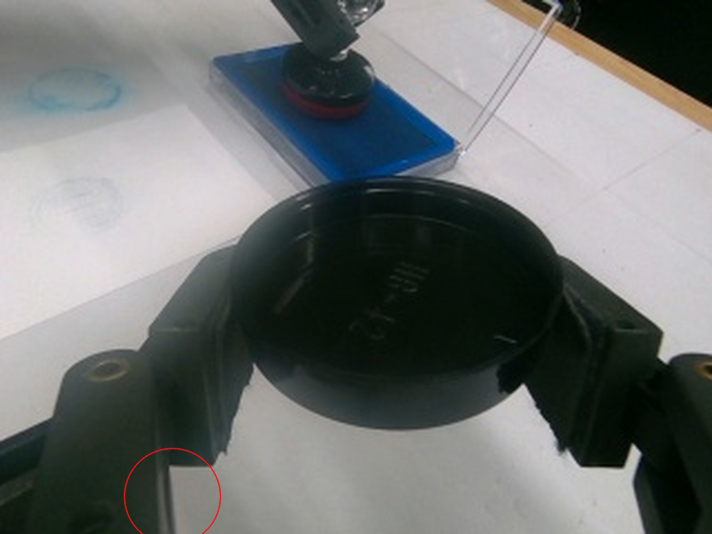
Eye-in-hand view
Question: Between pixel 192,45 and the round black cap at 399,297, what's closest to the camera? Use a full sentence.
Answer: Between pixel 192,45 and the round black cap at 399,297, the lens is nearest to the round black cap at 399,297.

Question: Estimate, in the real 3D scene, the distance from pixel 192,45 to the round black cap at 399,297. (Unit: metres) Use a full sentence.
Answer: The vector from pixel 192,45 to the round black cap at 399,297 has a length of 0.291 m.

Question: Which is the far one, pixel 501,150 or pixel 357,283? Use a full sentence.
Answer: Comparing pixel 357,283 and pixel 501,150, the more distant object is pixel 501,150.

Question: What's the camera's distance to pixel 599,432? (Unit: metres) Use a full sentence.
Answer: The camera is separated from pixel 599,432 by 0.079 m.

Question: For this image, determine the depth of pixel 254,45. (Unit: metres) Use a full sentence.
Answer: The range from the camera to pixel 254,45 is 0.339 m.

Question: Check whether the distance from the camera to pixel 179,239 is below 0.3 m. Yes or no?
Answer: Yes

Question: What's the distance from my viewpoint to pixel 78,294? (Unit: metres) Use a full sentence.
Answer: The depth of pixel 78,294 is 0.188 m.

